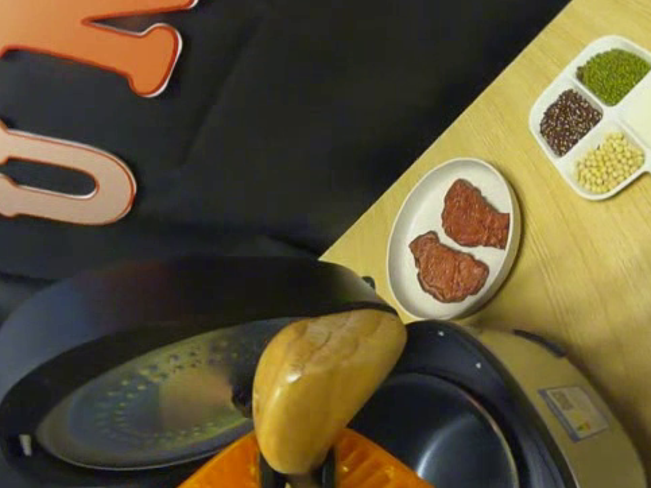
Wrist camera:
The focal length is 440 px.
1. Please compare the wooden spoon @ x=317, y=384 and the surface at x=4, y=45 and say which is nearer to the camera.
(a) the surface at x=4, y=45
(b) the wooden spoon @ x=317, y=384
b
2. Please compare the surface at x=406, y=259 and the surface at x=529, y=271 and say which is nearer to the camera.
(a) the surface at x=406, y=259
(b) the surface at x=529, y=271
b
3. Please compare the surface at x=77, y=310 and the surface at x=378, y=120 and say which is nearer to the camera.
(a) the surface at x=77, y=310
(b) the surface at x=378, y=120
a
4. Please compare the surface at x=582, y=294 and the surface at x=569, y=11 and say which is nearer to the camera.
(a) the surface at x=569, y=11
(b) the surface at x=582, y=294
b
